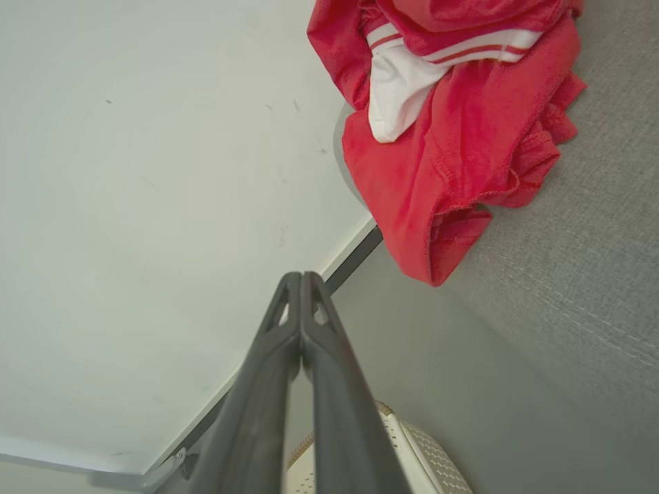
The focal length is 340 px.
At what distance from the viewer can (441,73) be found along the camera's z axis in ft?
0.794

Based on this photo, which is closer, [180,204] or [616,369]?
[616,369]

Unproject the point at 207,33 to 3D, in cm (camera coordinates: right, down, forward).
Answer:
(-18.3, -32.2, 52.4)

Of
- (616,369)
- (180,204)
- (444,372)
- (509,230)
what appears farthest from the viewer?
(180,204)

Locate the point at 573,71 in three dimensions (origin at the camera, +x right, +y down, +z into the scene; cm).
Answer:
(14.0, -10.1, 20.4)

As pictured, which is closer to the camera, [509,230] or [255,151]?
[509,230]

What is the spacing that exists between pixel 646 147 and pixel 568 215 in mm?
43

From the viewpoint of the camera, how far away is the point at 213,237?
0.683 meters

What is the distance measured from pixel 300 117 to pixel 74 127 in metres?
0.366

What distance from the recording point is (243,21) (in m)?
0.530

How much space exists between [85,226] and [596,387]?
2.420 ft

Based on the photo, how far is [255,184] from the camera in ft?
2.150

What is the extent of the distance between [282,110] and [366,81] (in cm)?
31.8

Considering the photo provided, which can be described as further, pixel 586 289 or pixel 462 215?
pixel 462 215

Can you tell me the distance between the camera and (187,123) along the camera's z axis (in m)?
0.576

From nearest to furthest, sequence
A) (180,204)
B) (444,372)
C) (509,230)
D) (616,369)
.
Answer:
(616,369) < (509,230) < (444,372) < (180,204)

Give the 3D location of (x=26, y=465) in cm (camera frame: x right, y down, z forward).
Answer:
(-77.5, 55.7, 76.8)

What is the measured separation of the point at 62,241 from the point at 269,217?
15.24 inches

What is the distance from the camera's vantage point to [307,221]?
72.2 centimetres

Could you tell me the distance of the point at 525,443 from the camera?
420mm

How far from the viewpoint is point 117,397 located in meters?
0.818

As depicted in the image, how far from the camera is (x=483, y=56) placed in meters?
0.212

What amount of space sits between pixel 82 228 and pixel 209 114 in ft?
1.036
